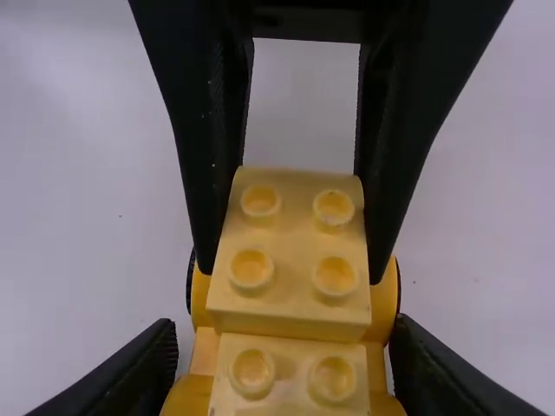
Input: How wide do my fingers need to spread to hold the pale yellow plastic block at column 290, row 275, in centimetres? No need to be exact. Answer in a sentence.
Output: The estimated width of the pale yellow plastic block at column 290, row 275 is 3 centimetres.
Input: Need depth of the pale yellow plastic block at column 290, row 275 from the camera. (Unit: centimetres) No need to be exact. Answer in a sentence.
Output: The depth at the pale yellow plastic block at column 290, row 275 is 7 centimetres.
